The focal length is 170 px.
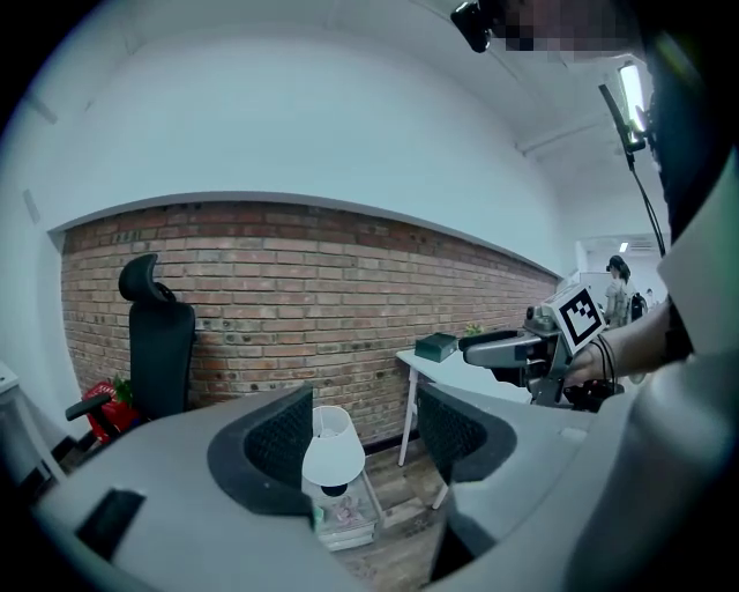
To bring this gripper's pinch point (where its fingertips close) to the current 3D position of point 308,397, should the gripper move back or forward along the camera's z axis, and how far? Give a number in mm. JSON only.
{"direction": "back", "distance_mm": 20}

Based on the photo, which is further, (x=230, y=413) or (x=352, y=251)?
(x=352, y=251)

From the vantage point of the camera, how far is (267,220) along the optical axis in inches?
26.54

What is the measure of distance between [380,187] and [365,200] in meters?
0.11

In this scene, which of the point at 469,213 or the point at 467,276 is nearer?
the point at 469,213

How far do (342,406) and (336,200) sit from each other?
100.9 cm

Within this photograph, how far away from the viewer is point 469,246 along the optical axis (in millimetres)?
1140

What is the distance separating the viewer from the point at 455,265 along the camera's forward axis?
109.4cm

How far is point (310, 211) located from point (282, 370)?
755 mm

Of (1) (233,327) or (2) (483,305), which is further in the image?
(2) (483,305)

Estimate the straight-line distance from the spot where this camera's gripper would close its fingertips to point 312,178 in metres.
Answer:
0.76

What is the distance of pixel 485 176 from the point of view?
3.297 ft

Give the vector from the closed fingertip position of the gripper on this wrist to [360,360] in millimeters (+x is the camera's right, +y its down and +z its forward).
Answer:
(-53, 269, 774)

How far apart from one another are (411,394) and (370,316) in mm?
462

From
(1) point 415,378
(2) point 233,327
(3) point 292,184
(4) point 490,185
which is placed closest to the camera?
(3) point 292,184

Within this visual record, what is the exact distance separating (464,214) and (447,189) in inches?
7.31

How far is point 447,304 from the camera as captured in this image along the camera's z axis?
3.559ft

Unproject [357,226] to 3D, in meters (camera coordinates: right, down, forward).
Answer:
(-0.060, -0.359, 0.829)

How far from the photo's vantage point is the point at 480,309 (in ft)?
4.06

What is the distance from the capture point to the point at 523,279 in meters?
1.53

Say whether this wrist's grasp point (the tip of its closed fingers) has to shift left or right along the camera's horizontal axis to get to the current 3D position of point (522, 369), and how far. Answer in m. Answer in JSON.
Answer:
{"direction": "right", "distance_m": 0.177}

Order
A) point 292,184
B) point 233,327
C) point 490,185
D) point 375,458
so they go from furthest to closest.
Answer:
point 490,185 > point 375,458 > point 233,327 > point 292,184

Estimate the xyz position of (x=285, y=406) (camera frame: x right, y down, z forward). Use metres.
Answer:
(-0.038, 0.049, 0.068)

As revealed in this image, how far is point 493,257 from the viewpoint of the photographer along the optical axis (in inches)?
50.08

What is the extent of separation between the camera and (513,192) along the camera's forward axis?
1172mm

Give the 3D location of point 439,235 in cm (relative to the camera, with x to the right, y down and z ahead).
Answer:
(43.9, -39.7, 102.4)

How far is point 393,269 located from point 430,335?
437mm
